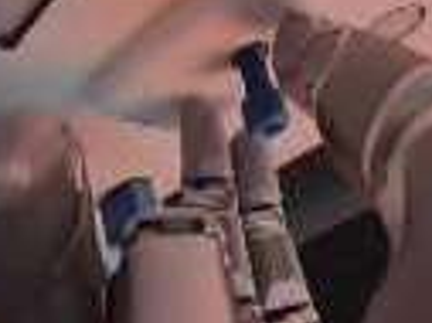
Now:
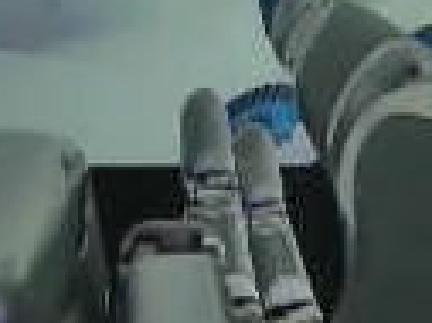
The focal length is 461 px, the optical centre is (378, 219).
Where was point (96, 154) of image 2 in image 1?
out of view
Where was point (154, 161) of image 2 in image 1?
out of view
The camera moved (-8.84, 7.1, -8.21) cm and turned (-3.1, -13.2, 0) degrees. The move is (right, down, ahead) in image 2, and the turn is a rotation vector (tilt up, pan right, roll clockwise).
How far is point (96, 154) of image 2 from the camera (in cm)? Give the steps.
Match in image 1: out of view, so can't triangulate
Depth by eye ≈ 24.6 cm
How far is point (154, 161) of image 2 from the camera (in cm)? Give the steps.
Match in image 1: out of view, so can't triangulate
Depth by eye ≈ 29.1 cm
